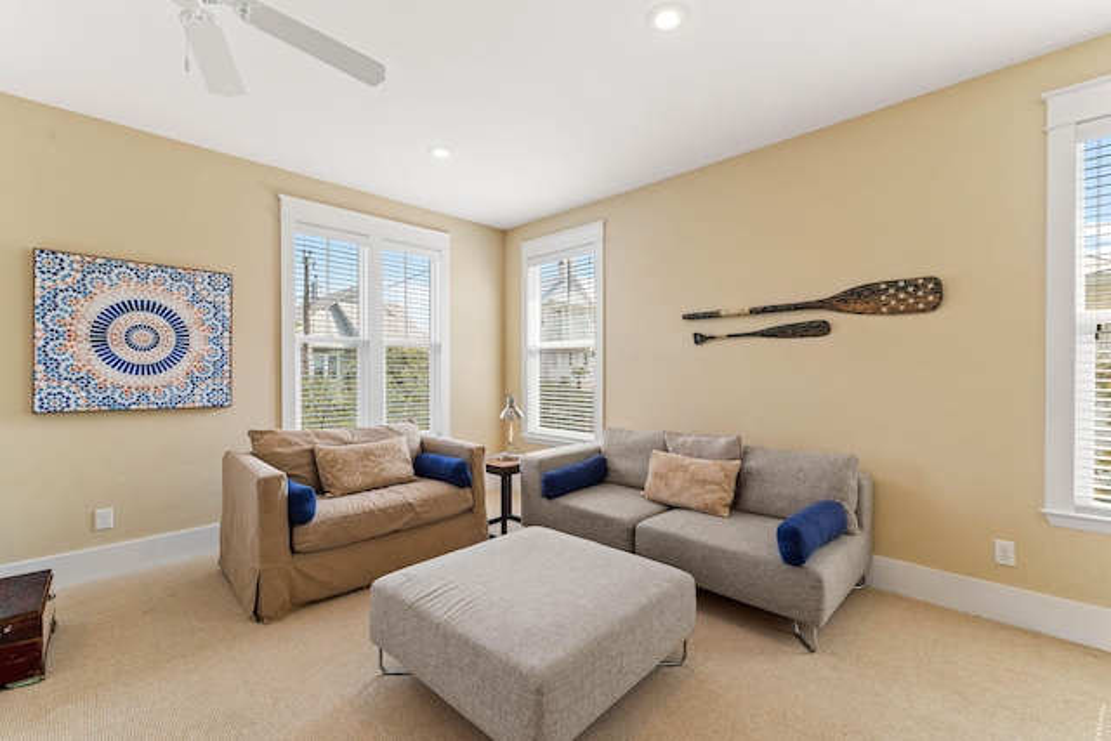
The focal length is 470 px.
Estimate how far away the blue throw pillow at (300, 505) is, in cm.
250.2
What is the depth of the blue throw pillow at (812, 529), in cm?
212.1
